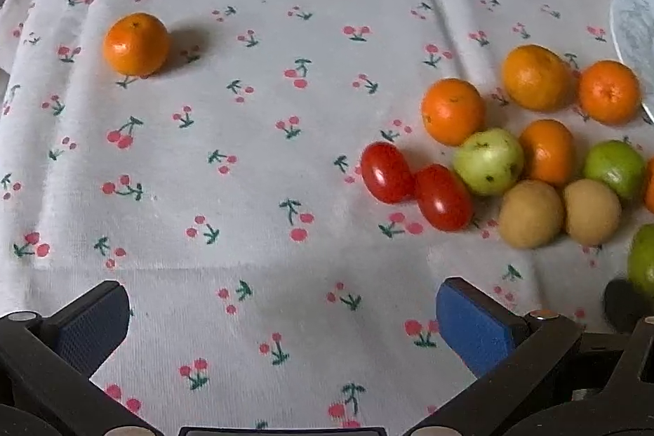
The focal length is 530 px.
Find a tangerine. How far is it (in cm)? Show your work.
Location: (452, 110)
Opposite edges: (426, 129), (477, 91)
Size in the image = √((477 − 426)² + (129 − 91)²) = 64 px
Real size ≈ 2.8 cm
Depth = focal length × real size ÷ size in the image = 530 × 2.8 ÷ 64 = 23.2 cm
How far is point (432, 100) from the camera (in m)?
0.221
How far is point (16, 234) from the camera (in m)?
0.208
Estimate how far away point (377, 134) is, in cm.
23.8
